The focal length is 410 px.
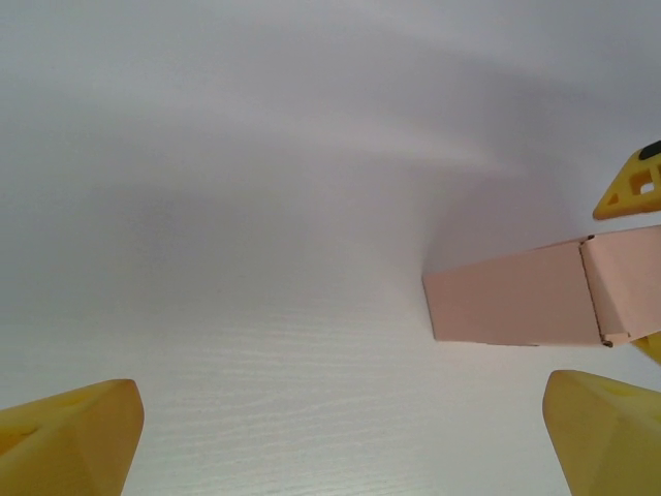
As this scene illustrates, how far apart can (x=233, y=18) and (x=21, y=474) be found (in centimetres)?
23.9

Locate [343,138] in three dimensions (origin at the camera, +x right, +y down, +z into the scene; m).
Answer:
(0.010, -0.066, 0.244)

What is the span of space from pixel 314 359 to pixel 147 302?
0.280 feet

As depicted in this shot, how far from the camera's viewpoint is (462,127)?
28.6cm

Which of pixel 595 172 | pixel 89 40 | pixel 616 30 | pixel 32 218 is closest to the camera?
pixel 32 218

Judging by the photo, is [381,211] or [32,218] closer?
[32,218]

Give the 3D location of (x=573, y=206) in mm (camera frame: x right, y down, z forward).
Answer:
(194, -33, 316)

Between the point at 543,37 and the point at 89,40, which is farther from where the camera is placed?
the point at 543,37

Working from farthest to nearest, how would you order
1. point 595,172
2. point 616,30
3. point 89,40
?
point 616,30, point 595,172, point 89,40

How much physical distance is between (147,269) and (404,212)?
149 mm

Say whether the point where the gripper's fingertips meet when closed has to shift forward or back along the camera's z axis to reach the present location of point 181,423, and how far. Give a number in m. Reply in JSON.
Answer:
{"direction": "forward", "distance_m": 0.085}

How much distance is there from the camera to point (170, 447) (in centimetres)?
17.4

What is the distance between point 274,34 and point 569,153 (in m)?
0.25

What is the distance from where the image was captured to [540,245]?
291 millimetres

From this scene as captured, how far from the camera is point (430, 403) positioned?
228 millimetres

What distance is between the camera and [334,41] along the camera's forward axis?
25.7 centimetres

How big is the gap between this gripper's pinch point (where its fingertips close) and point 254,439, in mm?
115

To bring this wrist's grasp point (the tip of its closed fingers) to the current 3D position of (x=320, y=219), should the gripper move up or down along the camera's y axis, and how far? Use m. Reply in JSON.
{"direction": "up", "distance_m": 0.050}

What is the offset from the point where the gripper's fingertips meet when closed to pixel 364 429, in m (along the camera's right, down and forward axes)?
(0.017, 0.060, 0.117)

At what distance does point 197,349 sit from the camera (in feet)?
0.61

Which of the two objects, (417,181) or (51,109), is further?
(417,181)

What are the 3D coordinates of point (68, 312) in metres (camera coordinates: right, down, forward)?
(-0.110, 0.027, 0.170)

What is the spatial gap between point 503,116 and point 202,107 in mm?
222

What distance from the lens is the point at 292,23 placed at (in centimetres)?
24.8

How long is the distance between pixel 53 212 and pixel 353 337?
0.507ft

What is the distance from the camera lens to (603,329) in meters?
0.14

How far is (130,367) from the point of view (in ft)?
0.57
